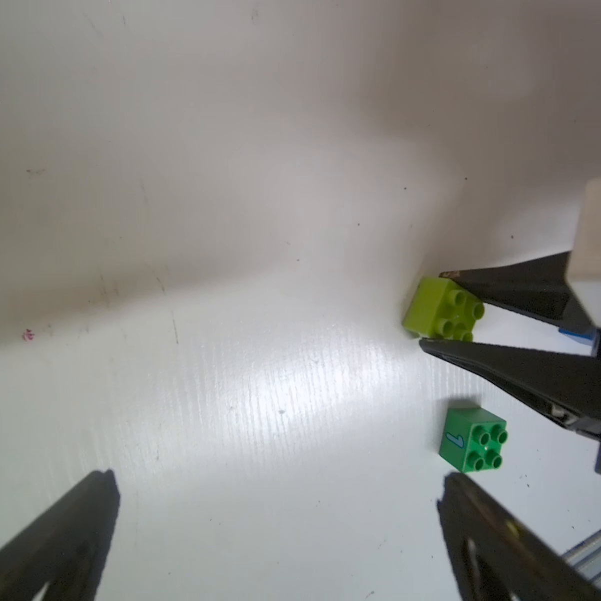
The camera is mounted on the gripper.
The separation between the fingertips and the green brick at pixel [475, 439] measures 17.1 centimetres.
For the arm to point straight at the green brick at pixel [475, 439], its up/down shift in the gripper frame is 8.0 centimetres down.
